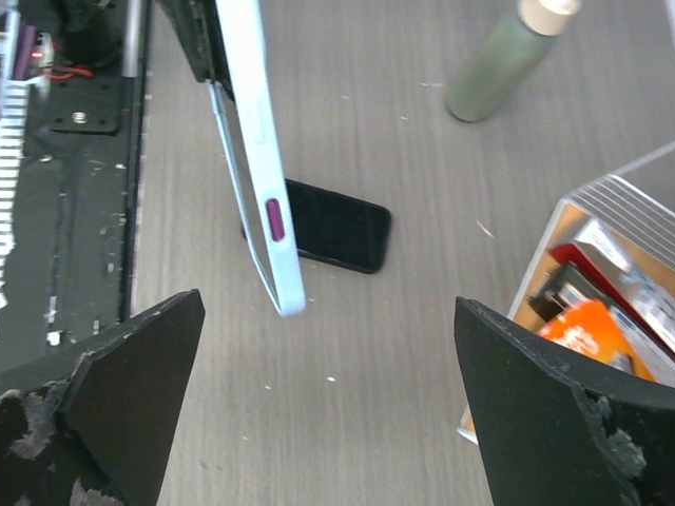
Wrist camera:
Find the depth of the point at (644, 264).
Close to 0.534 m.

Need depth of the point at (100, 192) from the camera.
Maybe 0.450 m.

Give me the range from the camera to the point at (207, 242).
Somewhere near 0.460 m.

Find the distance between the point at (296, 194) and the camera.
Its depth is about 0.479 m.

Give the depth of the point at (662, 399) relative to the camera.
0.068 m from the camera.

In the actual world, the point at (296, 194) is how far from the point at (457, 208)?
Roughly 0.183 m in a straight line.

